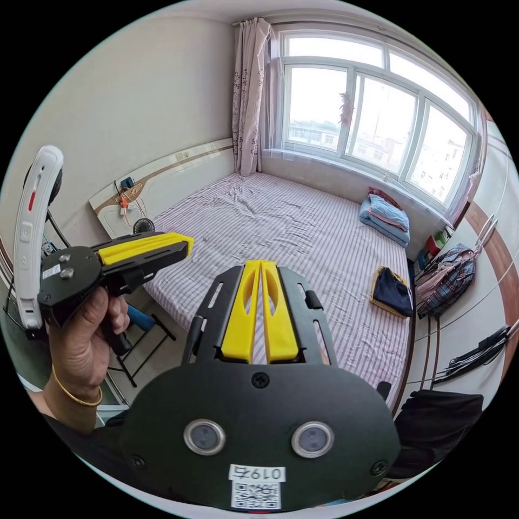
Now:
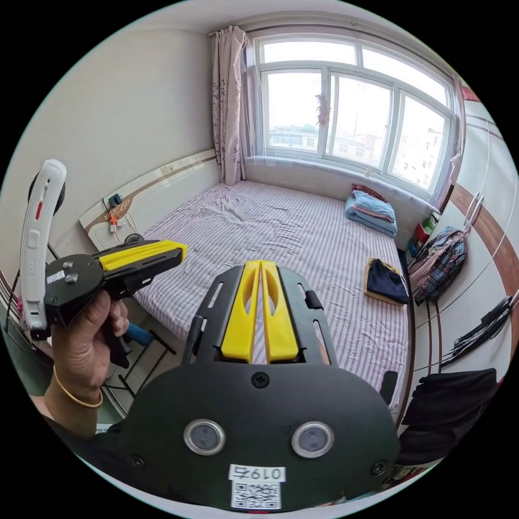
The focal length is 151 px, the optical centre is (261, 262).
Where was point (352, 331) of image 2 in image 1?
[353, 337]
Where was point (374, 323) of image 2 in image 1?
[376, 332]
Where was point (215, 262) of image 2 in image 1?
[224, 254]
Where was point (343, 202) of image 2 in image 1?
[358, 205]
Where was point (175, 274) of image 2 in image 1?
[183, 263]
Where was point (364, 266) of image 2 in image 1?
[372, 273]
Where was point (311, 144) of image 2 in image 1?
[329, 141]
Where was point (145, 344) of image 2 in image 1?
[146, 328]
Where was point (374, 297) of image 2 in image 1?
[379, 305]
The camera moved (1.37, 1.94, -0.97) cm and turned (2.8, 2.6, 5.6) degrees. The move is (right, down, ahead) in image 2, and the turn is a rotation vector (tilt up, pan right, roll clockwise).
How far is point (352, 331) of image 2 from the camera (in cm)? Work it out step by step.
In image 1: (353, 337)
Lens distortion: too large to triangulate
Estimated depth ~ 67.0 cm
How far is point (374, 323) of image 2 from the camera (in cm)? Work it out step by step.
In image 1: (376, 332)
Lens distortion: too large to triangulate
Estimated depth ~ 67.6 cm
